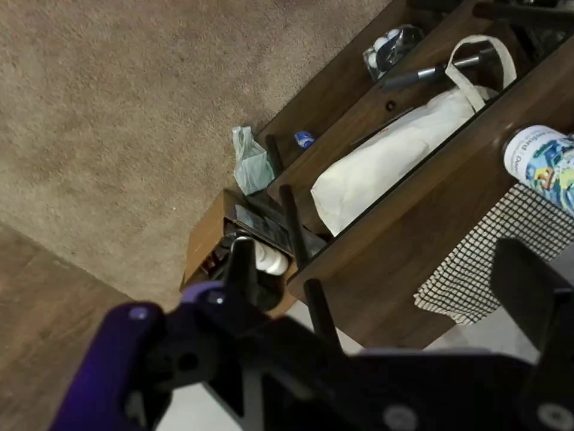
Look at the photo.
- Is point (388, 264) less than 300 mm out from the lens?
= no
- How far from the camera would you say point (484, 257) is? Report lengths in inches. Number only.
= 27.9
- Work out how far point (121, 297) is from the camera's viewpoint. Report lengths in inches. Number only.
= 64.3
